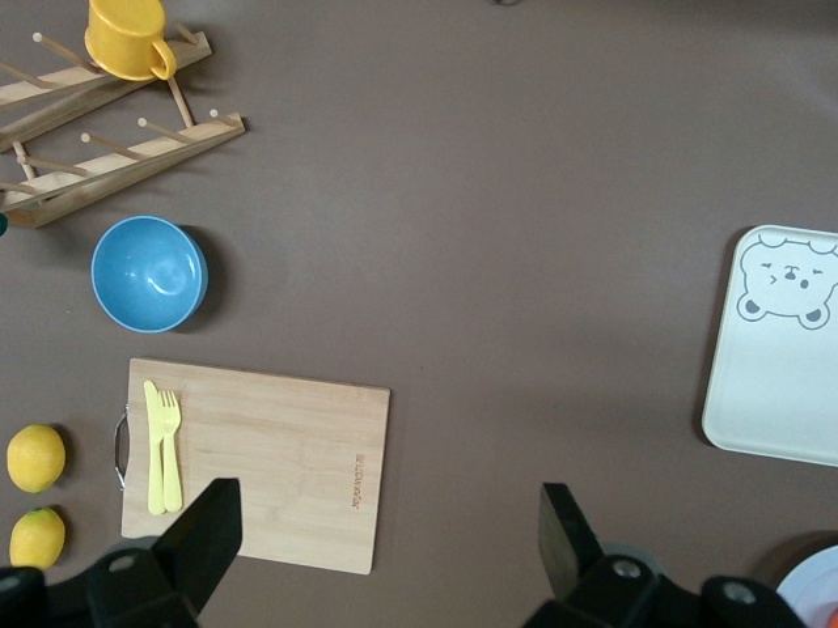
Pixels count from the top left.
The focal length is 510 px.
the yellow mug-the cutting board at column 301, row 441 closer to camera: yellow mug
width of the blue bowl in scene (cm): 13.2
